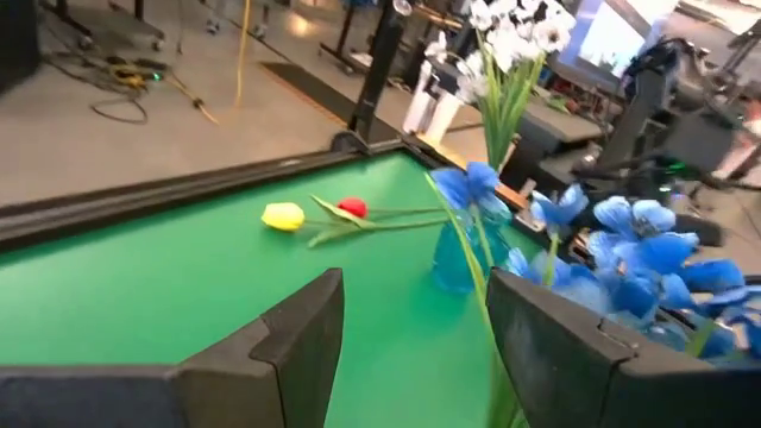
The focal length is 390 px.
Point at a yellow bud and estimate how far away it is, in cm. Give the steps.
Position in the image: (283, 214)
Edges: (262, 216), (304, 216)
Size in the image = 304 - 262 = 42 px
True size ≈ 5.2 cm
Depth = focal length * true size / size in the image = 390 * 5.2 / 42 = 48.3 cm
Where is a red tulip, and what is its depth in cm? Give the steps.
Position in the image: (352, 206)
Edges: (342, 199), (368, 212)
Size in the image = sqrt((368 - 342)^2 + (212 - 199)^2) = 29 px
True size ≈ 4.2 cm
Depth = focal length * true size / size in the image = 390 * 4.2 / 29 = 56.5 cm
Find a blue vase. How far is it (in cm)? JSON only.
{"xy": [453, 277], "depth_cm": 50.0}
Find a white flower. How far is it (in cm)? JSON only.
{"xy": [482, 19], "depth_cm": 39.4}
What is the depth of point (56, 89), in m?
2.029
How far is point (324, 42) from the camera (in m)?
4.906
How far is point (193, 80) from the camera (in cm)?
273.9
